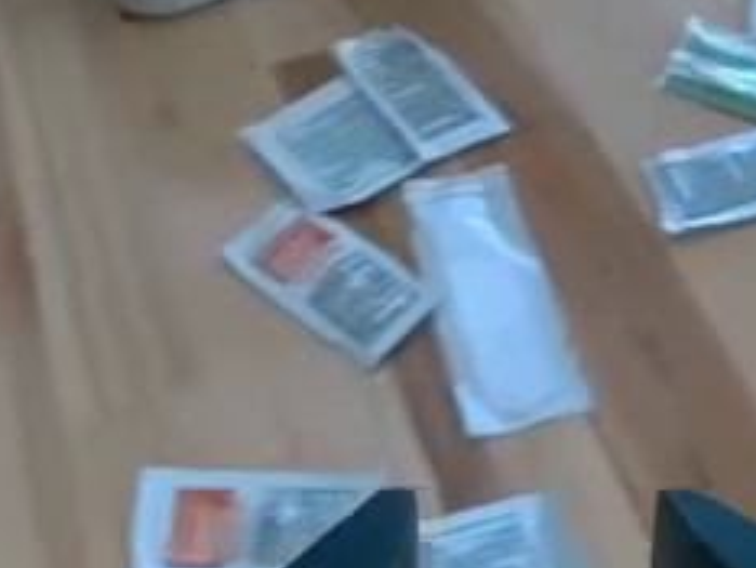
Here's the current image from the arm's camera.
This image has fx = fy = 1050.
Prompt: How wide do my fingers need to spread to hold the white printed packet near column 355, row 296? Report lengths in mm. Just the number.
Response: 31

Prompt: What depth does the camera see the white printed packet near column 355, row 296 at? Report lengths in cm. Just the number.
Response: 30.1

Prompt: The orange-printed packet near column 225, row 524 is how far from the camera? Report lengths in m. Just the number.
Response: 0.267

